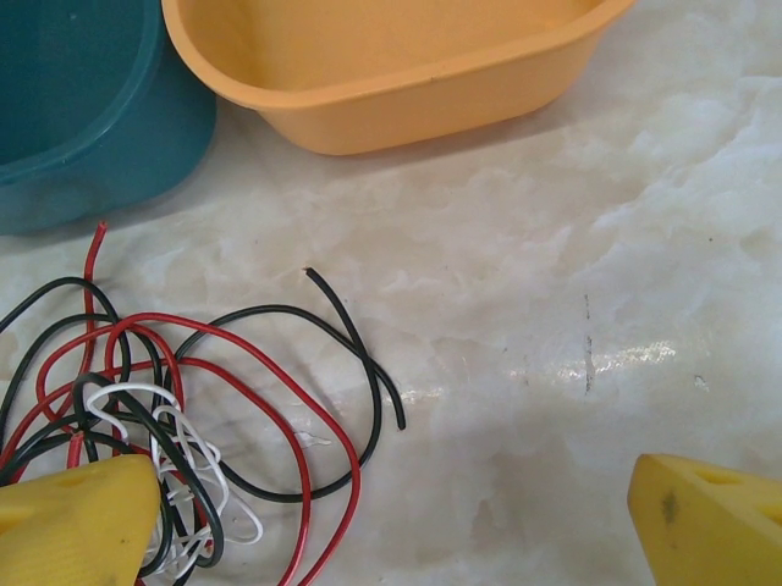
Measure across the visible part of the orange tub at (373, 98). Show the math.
Actual span ≈ 13.1 cm
Edge pixels: (199, 77), (576, 77)
Apparent span = 576 - 199 = 377 px
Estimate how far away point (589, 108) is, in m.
0.199
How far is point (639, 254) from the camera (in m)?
0.187
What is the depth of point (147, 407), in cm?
20.2
